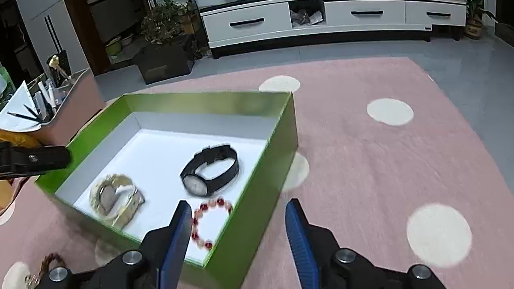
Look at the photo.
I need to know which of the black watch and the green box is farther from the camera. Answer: The black watch.
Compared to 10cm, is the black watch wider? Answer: No.
